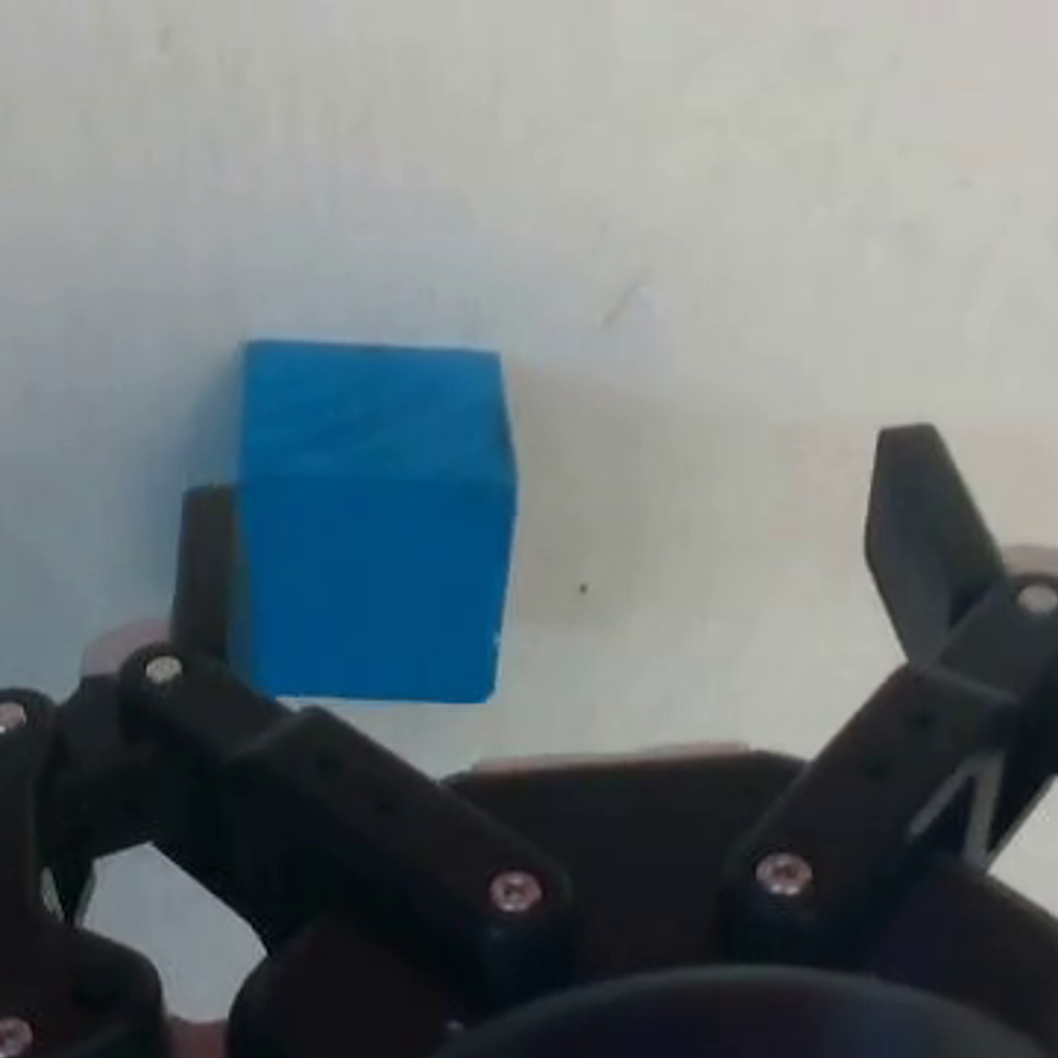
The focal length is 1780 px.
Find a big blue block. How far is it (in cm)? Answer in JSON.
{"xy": [373, 520], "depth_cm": 31.2}
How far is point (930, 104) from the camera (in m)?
0.316
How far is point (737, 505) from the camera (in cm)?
36.6
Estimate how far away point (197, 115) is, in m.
0.320
